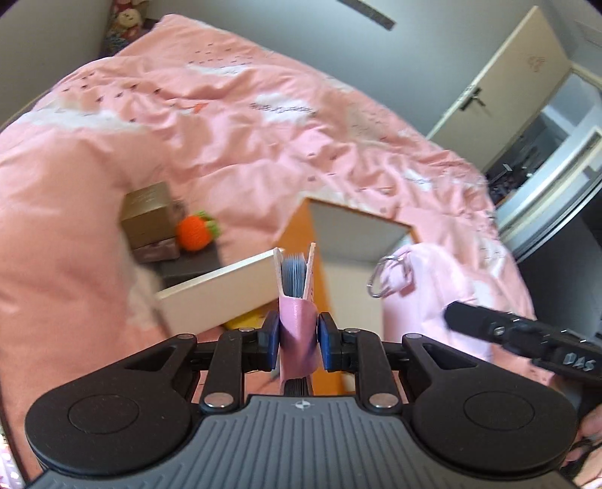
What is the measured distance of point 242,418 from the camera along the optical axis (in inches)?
2.12

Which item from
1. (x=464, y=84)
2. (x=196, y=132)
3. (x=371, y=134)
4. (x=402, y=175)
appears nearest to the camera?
(x=196, y=132)

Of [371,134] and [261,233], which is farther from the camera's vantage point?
[371,134]

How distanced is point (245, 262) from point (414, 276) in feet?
0.618

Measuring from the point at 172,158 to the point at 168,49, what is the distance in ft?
1.947

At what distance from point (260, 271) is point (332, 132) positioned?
0.541 metres

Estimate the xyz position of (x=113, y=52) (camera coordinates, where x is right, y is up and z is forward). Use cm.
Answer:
(-126.2, 132.2, 118.6)

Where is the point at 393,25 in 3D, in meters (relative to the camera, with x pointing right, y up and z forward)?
(0.620, 1.536, 1.378)

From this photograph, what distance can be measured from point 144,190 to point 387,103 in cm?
204.5

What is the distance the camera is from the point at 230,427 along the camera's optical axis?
0.051 meters

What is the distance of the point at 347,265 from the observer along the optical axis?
0.496 metres

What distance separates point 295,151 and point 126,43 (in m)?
1.707

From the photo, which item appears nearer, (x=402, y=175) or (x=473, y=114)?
(x=402, y=175)

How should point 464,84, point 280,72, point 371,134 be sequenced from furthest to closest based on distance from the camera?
point 464,84, point 371,134, point 280,72

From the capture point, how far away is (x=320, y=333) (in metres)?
0.128

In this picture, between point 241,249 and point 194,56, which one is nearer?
point 241,249

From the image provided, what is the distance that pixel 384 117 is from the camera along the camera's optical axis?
1076 millimetres

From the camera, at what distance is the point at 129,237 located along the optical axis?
27.0 centimetres

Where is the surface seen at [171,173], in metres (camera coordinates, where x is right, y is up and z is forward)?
(-0.203, 0.121, 0.391)

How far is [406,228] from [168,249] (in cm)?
36.9

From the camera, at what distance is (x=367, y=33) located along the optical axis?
4.739 feet

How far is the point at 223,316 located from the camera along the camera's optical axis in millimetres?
298

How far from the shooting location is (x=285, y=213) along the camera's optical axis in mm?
452
